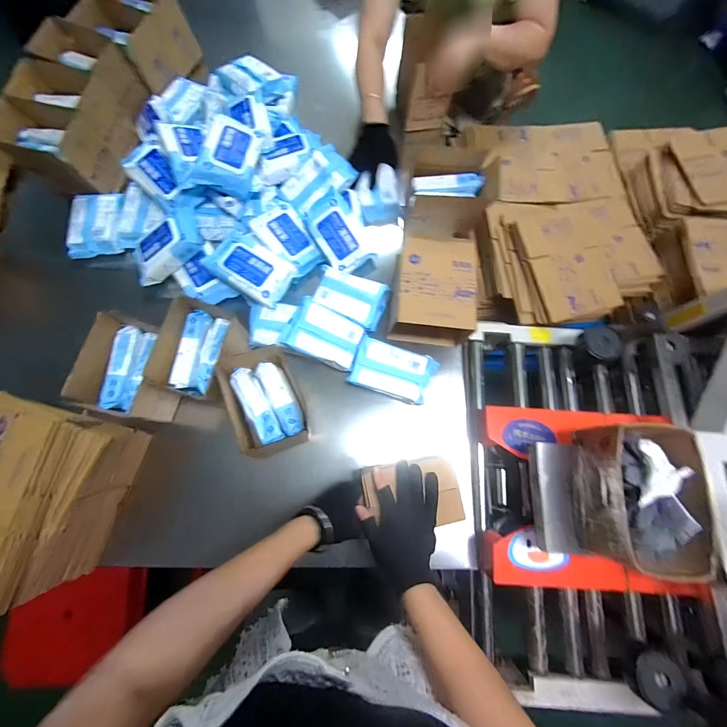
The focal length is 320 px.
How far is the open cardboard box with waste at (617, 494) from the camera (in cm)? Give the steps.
Edge pixels: (651, 423), (651, 576)
Real size ~ 22.2 cm
Apparent size = 576 - 423 = 153 px
Depth = focal length * real size / apparent size = 320 * 22.2 / 153 = 46.4 cm
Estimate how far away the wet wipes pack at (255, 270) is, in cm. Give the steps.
Edge pixels: (216, 247), (285, 294)
Real size ~ 17.3 cm
Apparent size = sqrt((285 - 216)**2 + (294 - 247)**2) = 83 px
Depth = focal length * real size / apparent size = 320 * 17.3 / 83 = 66.7 cm
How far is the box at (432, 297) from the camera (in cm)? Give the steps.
Edge pixels: (432, 238), (432, 344)
Real size ~ 22.3 cm
Apparent size = 344 - 238 = 106 px
Depth = focal length * real size / apparent size = 320 * 22.3 / 106 = 67.3 cm
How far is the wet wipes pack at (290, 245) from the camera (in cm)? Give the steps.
Edge pixels: (265, 210), (309, 272)
Real size ~ 17.0 cm
Apparent size = sqrt((309 - 265)**2 + (272 - 210)**2) = 76 px
Depth = focal length * real size / apparent size = 320 * 17.0 / 76 = 71.6 cm
